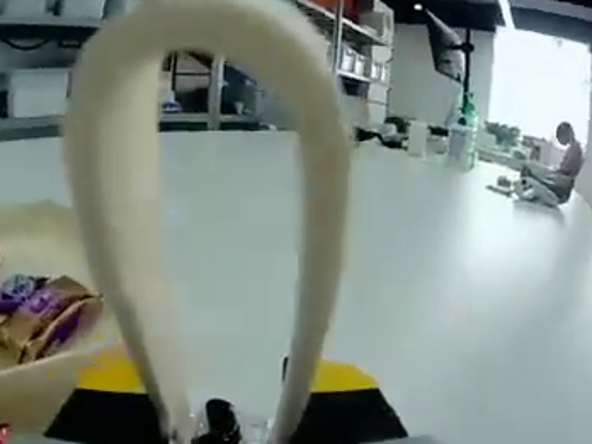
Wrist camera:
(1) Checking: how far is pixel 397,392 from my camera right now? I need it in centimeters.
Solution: 16.6 cm.
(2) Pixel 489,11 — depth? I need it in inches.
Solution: It's about 165.3 in away.
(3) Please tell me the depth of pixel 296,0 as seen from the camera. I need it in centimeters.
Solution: Roughly 263.7 cm from the viewpoint.
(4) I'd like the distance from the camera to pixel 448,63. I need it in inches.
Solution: That's 67.0 in.
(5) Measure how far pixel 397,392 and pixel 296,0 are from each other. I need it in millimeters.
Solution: It's about 3141 mm.
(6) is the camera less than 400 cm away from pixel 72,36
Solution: yes
